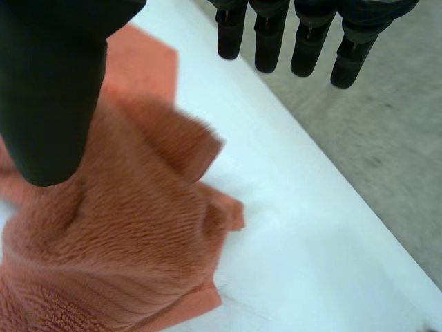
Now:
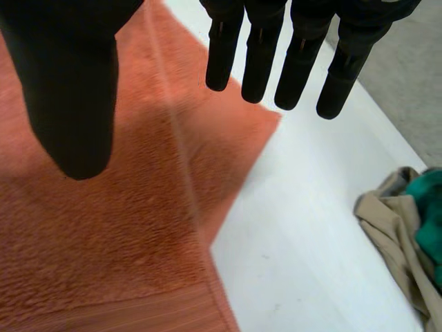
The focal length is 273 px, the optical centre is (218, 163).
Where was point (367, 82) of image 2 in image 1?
[374, 204]
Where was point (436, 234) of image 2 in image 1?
out of view
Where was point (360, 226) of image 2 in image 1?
out of view
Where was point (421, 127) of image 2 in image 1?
[440, 258]
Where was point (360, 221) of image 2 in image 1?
out of view
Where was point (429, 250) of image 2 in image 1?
out of view
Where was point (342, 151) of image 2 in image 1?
[355, 315]
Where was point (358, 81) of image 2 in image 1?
[364, 202]
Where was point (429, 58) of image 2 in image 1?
[437, 188]
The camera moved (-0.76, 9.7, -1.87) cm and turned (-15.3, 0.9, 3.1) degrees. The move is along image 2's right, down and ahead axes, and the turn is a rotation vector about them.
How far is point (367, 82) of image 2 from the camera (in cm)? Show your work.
In image 1: (374, 204)
Lens distortion: small
Corrected for the turn = (374, 204) rotated by (15.3, -0.9, -3.1) degrees = (368, 122)
Parallax in y = 122 - 82 = 40 px
Pixels from centre = 122 - 163 = -41 px
Depth = (focal length * move down - pixels from centre * move ahead) / parallax = (273 * 9.7 - (-41) * (-1.87)) / 40 = (2648.1 - 76.67) / 40 = 2571.43 / 40 = 64.3 cm
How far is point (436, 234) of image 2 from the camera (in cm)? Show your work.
In image 1: out of view, so can't triangulate
Depth by eye: about 26.9 cm
